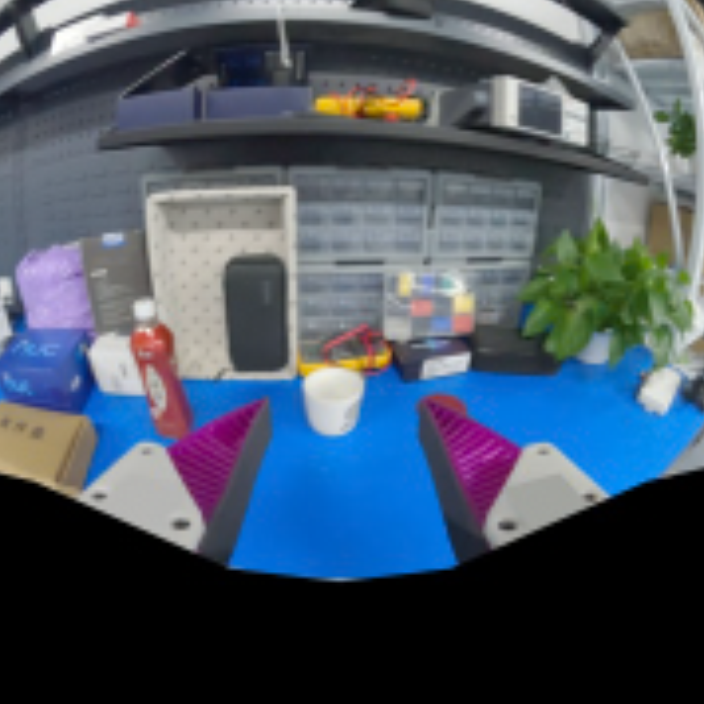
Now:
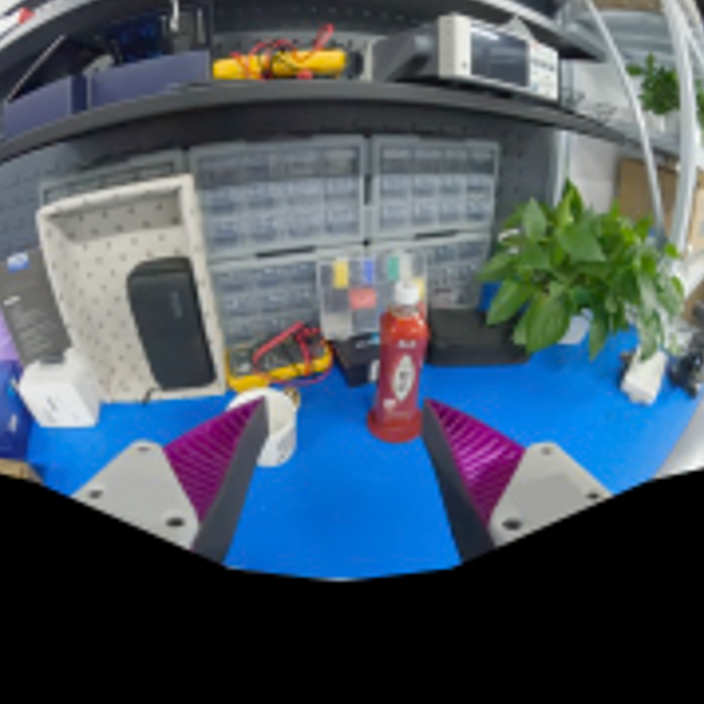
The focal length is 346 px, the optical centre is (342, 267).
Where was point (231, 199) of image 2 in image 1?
[318, 213]
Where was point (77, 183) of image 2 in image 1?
[182, 181]
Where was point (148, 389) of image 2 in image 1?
[220, 369]
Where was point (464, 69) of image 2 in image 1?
[512, 120]
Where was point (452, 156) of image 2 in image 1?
[501, 193]
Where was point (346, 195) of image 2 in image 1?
[413, 220]
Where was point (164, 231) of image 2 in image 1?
[260, 232]
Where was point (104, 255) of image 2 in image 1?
[201, 246]
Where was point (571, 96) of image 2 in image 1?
[606, 142]
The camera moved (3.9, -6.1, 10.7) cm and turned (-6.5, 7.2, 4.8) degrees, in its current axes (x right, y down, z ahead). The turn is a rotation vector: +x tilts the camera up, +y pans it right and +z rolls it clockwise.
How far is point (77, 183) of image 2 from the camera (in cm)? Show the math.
Same point in image 1: (182, 181)
Lens distortion: too large to triangulate
Depth by eye ≈ 40.1 cm
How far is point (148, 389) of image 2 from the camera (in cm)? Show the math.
Same point in image 1: (220, 369)
Lens distortion: too large to triangulate
Depth by eye ≈ 51.1 cm
